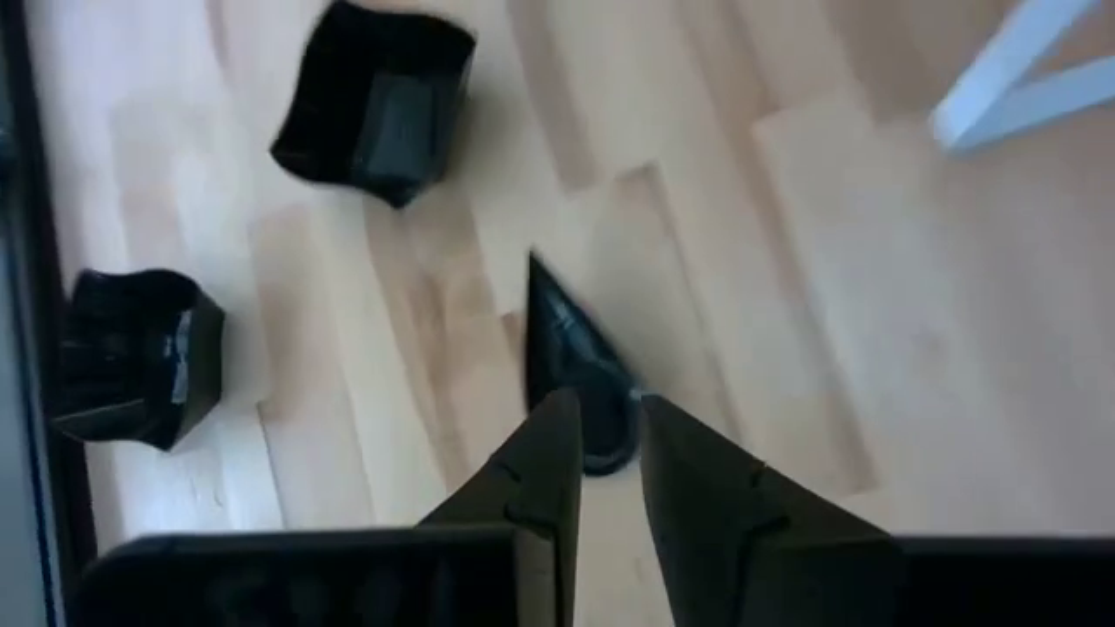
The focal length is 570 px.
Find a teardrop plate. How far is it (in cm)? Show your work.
Position in the image: (575, 368)
Edge pixels: (527, 402), (603, 337)
Apparent size = sqrt((603 - 527)^2 + (402 - 337)^2) = 100 px
Physical size: about 4.6 cm
Depth = focal length * physical size / apparent size = 570 * 4.6 / 100 = 26.2 cm
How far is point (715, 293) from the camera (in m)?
0.238
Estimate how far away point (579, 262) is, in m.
0.255
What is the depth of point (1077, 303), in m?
0.202
